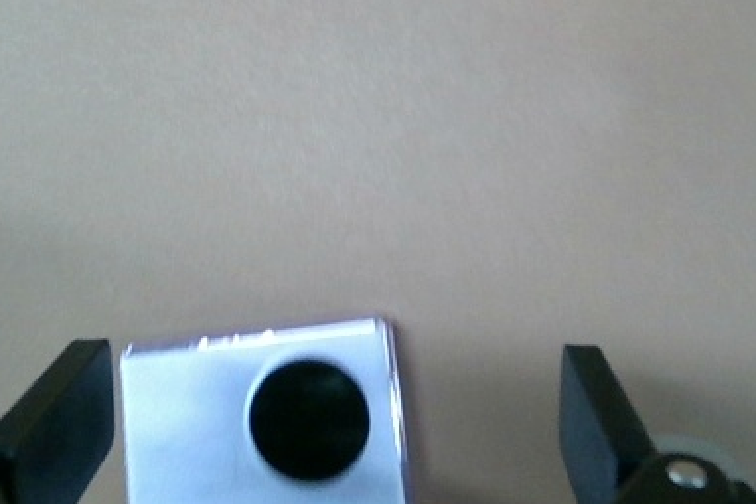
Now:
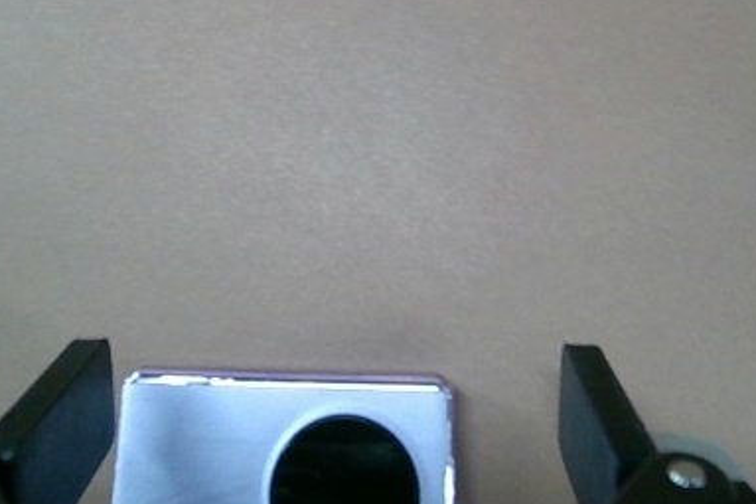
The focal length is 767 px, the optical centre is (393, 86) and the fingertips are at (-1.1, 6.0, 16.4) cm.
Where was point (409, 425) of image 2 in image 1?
[355, 361]
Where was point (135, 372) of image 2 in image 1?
[126, 348]
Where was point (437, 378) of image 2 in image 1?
[379, 318]
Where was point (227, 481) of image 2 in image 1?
[217, 426]
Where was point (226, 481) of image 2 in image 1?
[215, 426]
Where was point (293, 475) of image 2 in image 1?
[265, 413]
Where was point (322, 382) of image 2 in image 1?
[282, 333]
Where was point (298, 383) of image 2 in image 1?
[262, 336]
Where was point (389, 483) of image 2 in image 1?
[343, 410]
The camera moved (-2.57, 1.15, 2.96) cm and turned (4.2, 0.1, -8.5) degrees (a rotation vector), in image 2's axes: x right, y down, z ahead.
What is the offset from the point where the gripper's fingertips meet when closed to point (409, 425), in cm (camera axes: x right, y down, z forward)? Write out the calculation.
Match in image 1: (355, 361)
Lens distortion: small
Corrected for the turn = (355, 361) rotated by (-4.2, -0.1, 8.5) degrees = (307, 417)
Shift in x = 307 − 409 = -102 px
Pixels from centre = 307 − 393 = -86 px
Depth = (focal length × move right − pixels from centre × move ahead) ÷ shift = (767 × (-2.57) − (-86) × 2.96) ÷ (-102) = (-1971.19 − (-254.56)) ÷ (-102) = -1716.63 ÷ (-102) = 16.8 cm
Right of the camera = (x − centre x) × depth ÷ focal length = (409 − 393) × 16.8 ÷ 767 = 0.4 cm
Down from the camera = (y − centre y) × depth ÷ focal length = (425 − 86) × 16.8 ÷ 767 = 7.4 cm
From the fingertips = (right, down, depth) − fingertips = (0.4, 7.4, 16.8) − (-1.1, 6.0, 16.4) = (1.5, 1.4, 0.4) cm
If I closed now, would that point be between the fingertips? maybe
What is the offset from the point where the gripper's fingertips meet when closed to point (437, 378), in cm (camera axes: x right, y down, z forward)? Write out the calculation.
Match in image 1: (379, 318)
Lens distortion: small
Corrected for the turn = (379, 318) rotated by (-4.2, -0.1, 8.5) degrees = (338, 376)
Shift in x = 338 − 437 = -99 px
Pixels from centre = 338 − 393 = -55 px
Depth = (focal length × move right − pixels from centre × move ahead) ÷ shift = (767 × (-2.57) − (-55) × 2.96) ÷ (-99) = (-1971.19 − (-162.8)) ÷ (-99) = -1808.39 ÷ (-99) = 18.3 cm
Right of the camera = (x − centre x) × depth ÷ focal length = (437 − 393) × 18.3 ÷ 767 = 1.0 cm
Down from the camera = (y − centre y) × depth ÷ focal length = (378 − 86) × 18.3 ÷ 767 = 7.0 cm
From the fingertips = (right, down, depth) − fingertips = (1.0, 7.0, 18.3) − (-1.1, 6.0, 16.4) = (2.1, 1.0, 1.9) cm
If I closed now, would that point be between the fingertips? no
